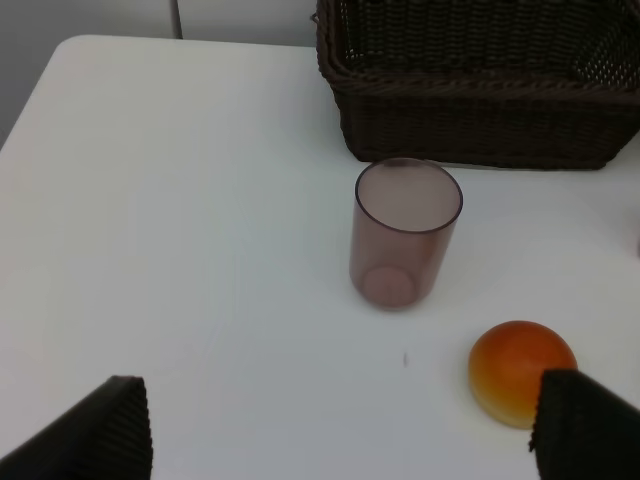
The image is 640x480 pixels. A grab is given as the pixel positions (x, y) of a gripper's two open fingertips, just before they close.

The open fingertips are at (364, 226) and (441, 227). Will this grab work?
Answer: No

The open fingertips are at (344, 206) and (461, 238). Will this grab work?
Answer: Yes

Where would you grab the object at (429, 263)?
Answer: [[338, 209], [467, 237]]

